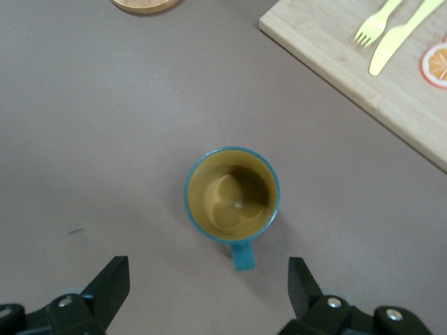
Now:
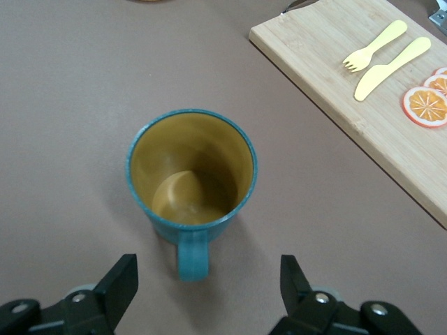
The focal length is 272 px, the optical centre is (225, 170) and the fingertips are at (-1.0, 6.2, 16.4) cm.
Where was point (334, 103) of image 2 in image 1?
[350, 84]
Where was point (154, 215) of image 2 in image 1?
[207, 232]
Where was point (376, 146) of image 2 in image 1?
[393, 120]
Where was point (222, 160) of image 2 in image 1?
[251, 169]
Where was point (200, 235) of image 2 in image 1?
[245, 243]
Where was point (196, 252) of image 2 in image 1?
[245, 254]
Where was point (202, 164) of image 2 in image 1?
[237, 169]
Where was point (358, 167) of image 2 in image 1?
[377, 142]
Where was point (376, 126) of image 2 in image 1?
[392, 99]
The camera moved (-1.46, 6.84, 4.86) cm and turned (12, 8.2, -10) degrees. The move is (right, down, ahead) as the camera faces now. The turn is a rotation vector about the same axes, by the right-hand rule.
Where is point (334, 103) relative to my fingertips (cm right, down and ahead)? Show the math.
Match in image 1: (350, 84)
Lens distortion: small
Without the rotation = (350, 84) rotated by (-12, -8.2, 10) degrees = (309, 164)
Parallax in y = 164 − 103 = 61 px
Pixels from centre = 164 − 170 = -6 px
Depth = (focal length × move down − pixels from centre × move ahead) ÷ parallax = (272 × 6.84 − (-6) × 4.86) ÷ 61 = (1860.48 − (-29.16)) ÷ 61 = 1889.64 ÷ 61 = 31.0 cm
Right of the camera = (x − centre x) × depth ÷ focal length = (334 − 225) × 31.0 ÷ 272 = 12.4 cm
Down from the camera = (y − centre y) × depth ÷ focal length = (103 − 170) × 31.0 ÷ 272 = -7.6 cm
From the fingertips = (right, down, depth) − fingertips = (12.4, -7.6, 31.0) − (-1.0, 6.2, 16.4) = (13.4, -13.8, 14.6) cm
Between the fingers? no
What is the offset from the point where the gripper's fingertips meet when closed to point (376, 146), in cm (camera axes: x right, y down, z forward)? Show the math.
Match in image 1: (393, 120)
Lens distortion: small
Without the rotation = (393, 120) rotated by (-12, -8.2, 10) degrees = (343, 203)
Parallax in y = 203 − 146 = 57 px
Pixels from centre = 203 − 170 = 33 px
Depth = (focal length × move down − pixels from centre × move ahead) ÷ parallax = (272 × 6.84 − 33 × 4.86) ÷ 57 = (1860.48 − 160.38) ÷ 57 = 1700.1 ÷ 57 = 29.8 cm
Right of the camera ≈ 16.7 cm
Down from the camera ≈ -2.6 cm
From the fingertips = (right, down, depth) − fingertips = (16.7, -2.6, 29.8) − (-1.0, 6.2, 16.4) = (17.7, -8.8, 13.4) cm
Between the fingers? no
